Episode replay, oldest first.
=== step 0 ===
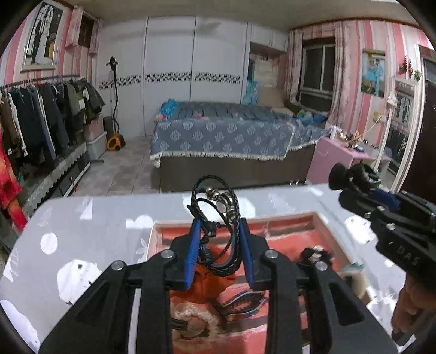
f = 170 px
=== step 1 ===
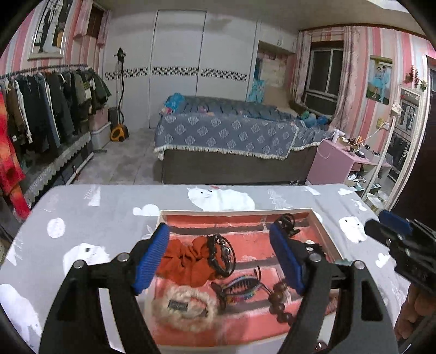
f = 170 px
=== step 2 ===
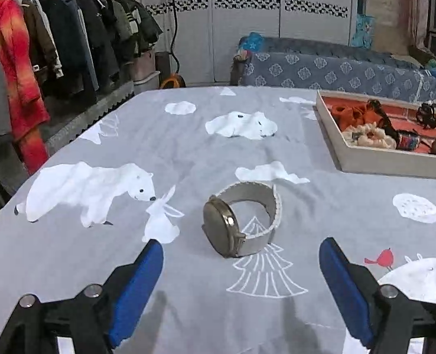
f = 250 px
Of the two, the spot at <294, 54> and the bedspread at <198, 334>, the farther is the spot at <294, 54>.
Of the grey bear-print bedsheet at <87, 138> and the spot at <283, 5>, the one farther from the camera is the spot at <283, 5>.
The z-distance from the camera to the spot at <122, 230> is 21.1 cm.
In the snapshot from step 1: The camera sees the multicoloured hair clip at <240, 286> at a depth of 20.2 cm.
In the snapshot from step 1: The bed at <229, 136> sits 139.2 cm from the camera.
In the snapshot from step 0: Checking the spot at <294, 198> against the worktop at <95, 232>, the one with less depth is the worktop at <95, 232>.
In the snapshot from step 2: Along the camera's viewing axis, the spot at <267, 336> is 12.9 cm out.
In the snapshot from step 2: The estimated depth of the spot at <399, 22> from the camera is 248.2 cm.
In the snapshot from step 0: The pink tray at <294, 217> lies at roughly 31.6 cm from the camera.
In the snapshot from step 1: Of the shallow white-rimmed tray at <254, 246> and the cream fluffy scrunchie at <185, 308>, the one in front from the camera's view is the cream fluffy scrunchie.
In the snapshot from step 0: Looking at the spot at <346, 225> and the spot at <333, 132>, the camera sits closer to the spot at <346, 225>.
